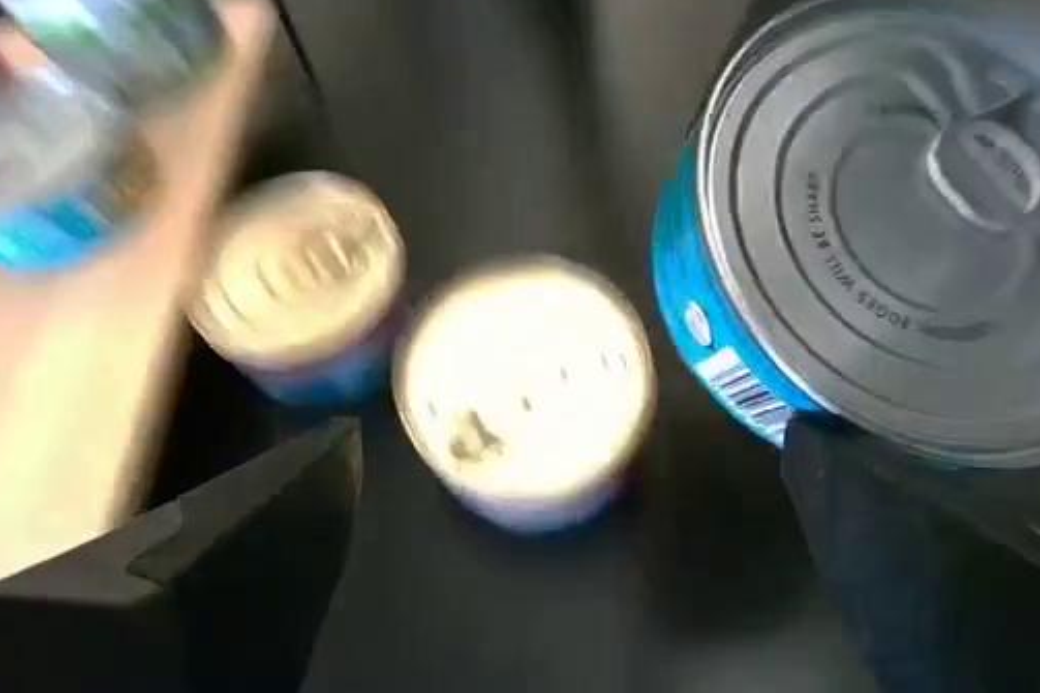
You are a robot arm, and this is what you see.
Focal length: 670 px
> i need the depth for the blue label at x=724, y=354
11.8 centimetres or so.
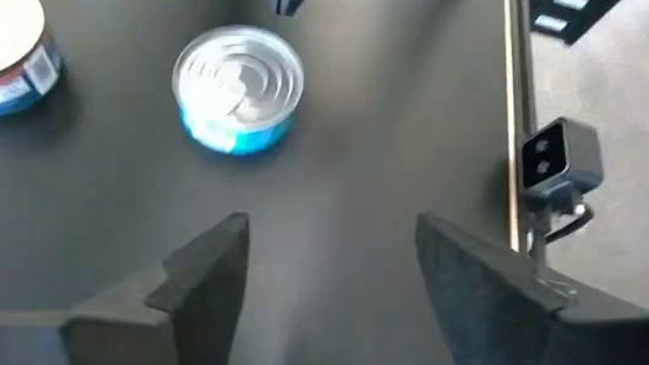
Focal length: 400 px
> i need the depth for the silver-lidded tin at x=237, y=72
26.6 centimetres or so.
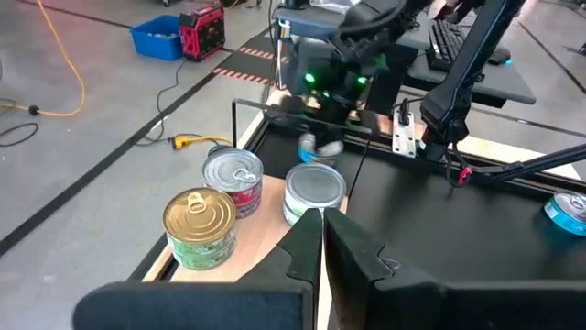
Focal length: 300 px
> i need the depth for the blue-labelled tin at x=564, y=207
55.1 centimetres or so.
